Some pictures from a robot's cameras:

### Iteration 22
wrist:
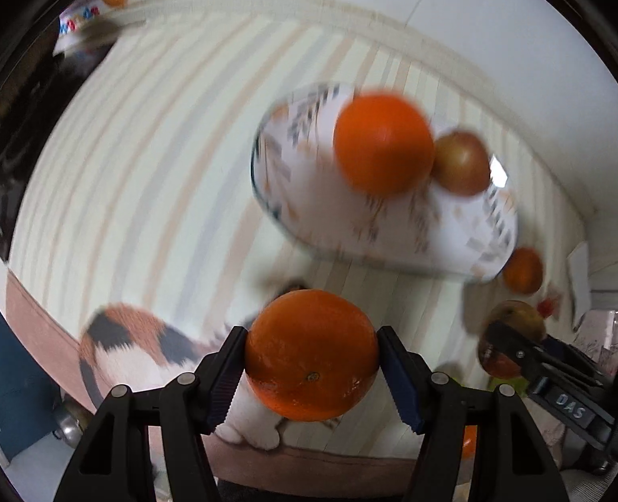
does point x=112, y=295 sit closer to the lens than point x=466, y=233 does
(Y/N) Y.
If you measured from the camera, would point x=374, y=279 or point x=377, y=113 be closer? Closer: point x=377, y=113
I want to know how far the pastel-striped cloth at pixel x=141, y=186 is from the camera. I'd say 19.1 centimeters.

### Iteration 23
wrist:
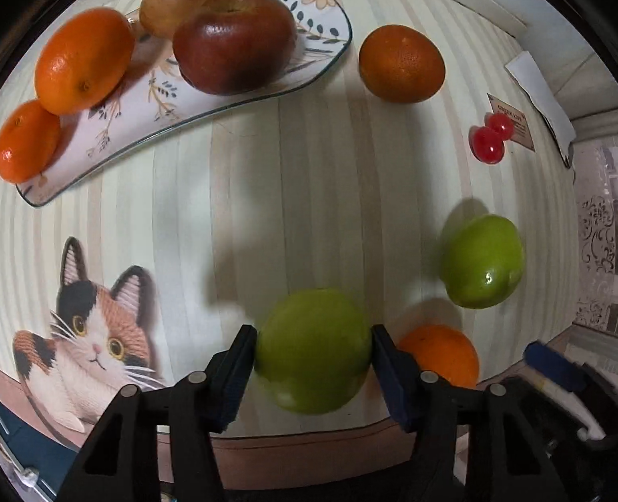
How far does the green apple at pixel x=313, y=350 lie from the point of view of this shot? I'd say 9.0 centimeters.
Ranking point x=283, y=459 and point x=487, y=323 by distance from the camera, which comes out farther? The more distant is point x=487, y=323.
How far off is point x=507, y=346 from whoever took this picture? The camera is 16.3 centimeters from point x=507, y=346.
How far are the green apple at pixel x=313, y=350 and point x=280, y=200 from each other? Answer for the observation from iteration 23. Roughly 8.1 centimeters.
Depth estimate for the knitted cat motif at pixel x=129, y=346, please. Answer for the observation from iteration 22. I'd estimate 17.2 centimeters.

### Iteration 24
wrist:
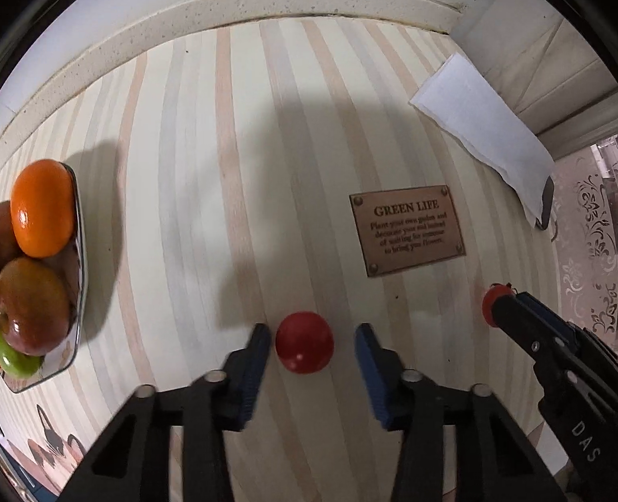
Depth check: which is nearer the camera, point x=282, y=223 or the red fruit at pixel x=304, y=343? The nearer one is the red fruit at pixel x=304, y=343.

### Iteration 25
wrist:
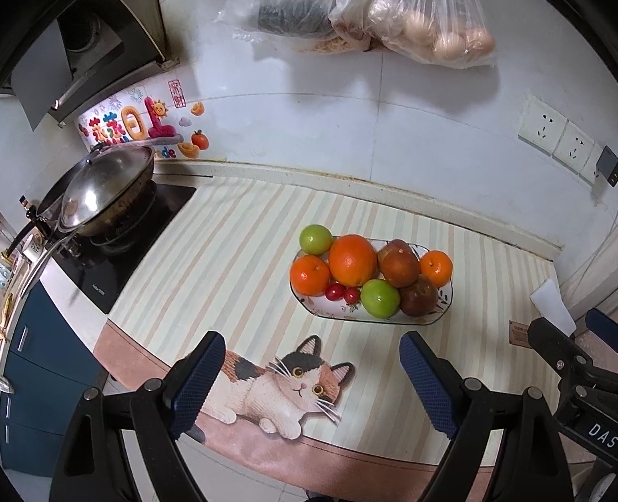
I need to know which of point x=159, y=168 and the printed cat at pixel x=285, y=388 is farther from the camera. Point x=159, y=168 is deeper.
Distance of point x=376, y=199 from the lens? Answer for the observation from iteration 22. I'd say 20.9 centimeters.
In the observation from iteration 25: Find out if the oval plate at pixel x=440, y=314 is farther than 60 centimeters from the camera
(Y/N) N.
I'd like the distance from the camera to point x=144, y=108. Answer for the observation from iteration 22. It's 19.9 centimeters away.
